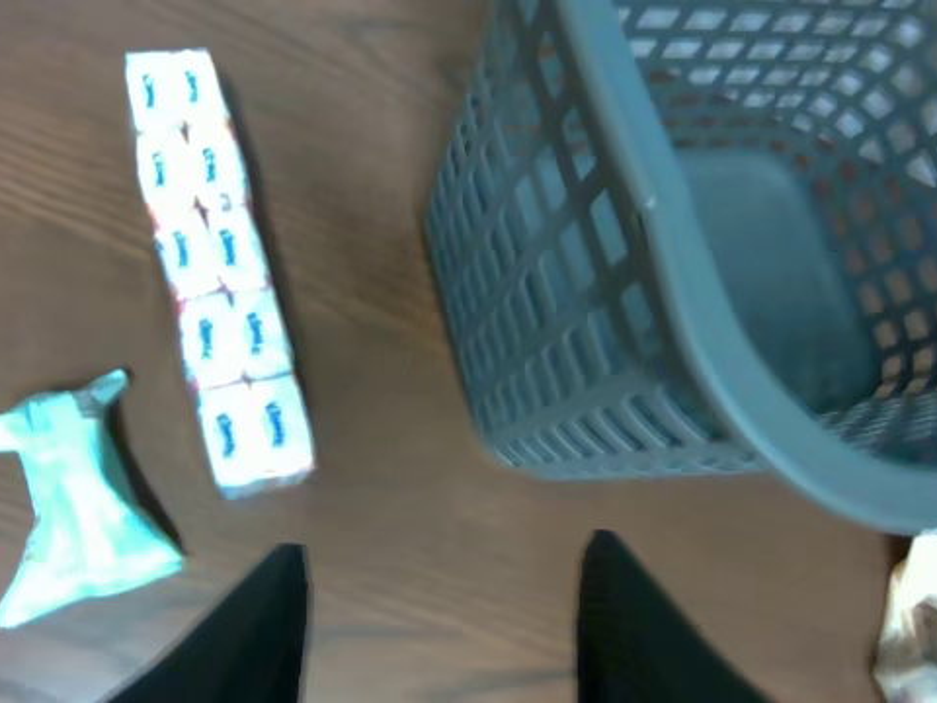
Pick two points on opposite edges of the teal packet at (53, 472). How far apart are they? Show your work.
Actual span ~ 10.8 cm
Endpoints: (31, 398), (92, 596)
Span in pixels = sqrt((92 - 31)**2 + (596 - 398)**2) = 207 px
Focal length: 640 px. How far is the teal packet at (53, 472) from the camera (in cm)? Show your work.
Depth = focal length * actual span / span in pixels = 640 * 10.8 / 207 = 33.4 cm
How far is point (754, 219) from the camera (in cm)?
53.0
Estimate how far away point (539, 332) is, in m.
0.291
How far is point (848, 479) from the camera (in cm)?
16.1
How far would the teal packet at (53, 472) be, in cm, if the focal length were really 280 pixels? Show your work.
Depth = focal length * actual span / span in pixels = 280 * 10.8 / 207 = 14.6 cm
